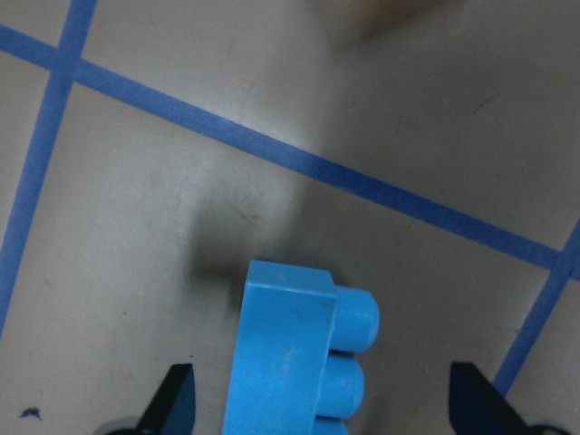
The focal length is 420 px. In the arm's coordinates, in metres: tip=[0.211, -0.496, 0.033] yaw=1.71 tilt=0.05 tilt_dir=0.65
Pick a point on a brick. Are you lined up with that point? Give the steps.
Brick: at (290, 353)
Going straight down, the gripper lands at: (322, 357)
Offset right in the image: about -0.014 m
Offset up in the image: about 0.003 m
Image right, in the arm's axes = (cos(yaw), sin(yaw)) = (cos(1.71), sin(1.71)) = (-0.139, 0.990)
Image up, in the arm's axes = (-sin(yaw), cos(yaw)) = (-0.990, -0.139)
Move = offset right * image right + offset up * image up = -0.014 * (-0.139, 0.990) + 0.003 * (-0.990, -0.139) = (-0.001, -0.014) m
Goal = tip + move = (0.211, -0.496) + (-0.001, -0.014) = (0.210, -0.510) m
Distance to move = sqrt((-0.001)^2 + (-0.014)^2) = 0.014 m
Lined up (within 0.02 m)? 0.014 < 0.02, so yes
